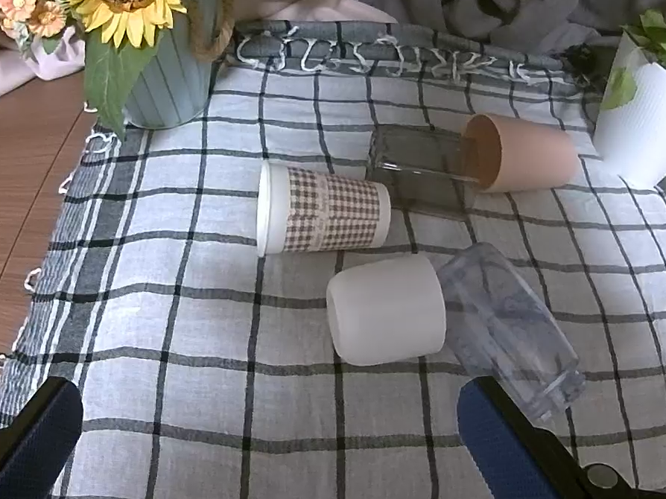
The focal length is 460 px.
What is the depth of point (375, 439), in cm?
26.9
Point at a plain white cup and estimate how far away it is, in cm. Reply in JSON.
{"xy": [385, 309], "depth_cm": 26.4}
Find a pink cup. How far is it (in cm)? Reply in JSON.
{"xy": [525, 153], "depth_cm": 35.0}
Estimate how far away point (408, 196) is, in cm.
39.6
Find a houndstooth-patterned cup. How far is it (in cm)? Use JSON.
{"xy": [324, 208], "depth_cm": 31.6}
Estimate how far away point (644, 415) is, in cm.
25.5
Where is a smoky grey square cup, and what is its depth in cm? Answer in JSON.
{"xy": [421, 171], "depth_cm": 41.5}
